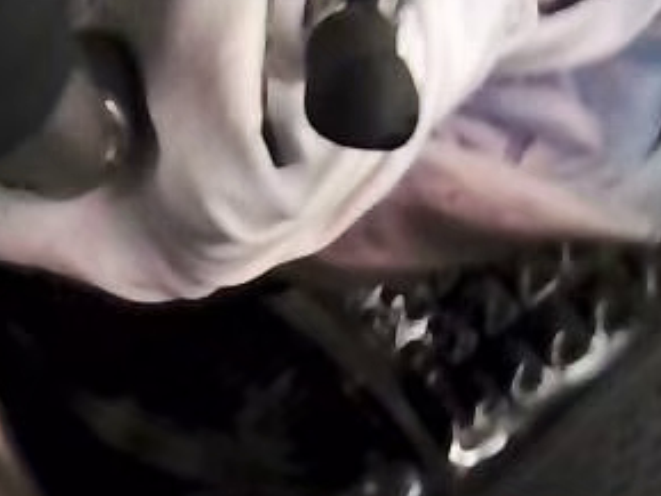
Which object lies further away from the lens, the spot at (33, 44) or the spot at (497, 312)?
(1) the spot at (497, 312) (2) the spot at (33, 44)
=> 1
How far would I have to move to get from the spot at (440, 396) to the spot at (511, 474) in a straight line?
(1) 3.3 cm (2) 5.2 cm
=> 2
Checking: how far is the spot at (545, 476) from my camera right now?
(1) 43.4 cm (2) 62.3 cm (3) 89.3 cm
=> 1
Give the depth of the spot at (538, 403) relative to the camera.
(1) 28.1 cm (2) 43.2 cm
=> 2
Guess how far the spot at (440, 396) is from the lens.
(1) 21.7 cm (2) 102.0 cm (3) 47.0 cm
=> 3
